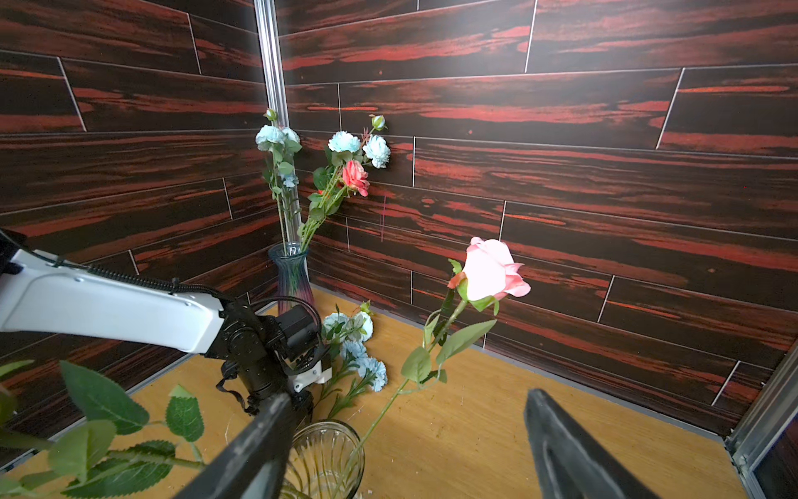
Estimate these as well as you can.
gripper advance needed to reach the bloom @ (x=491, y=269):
16cm
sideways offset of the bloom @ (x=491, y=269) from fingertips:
right 8cm
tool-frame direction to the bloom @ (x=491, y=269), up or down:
down
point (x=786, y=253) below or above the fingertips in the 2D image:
above
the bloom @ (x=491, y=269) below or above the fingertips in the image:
above
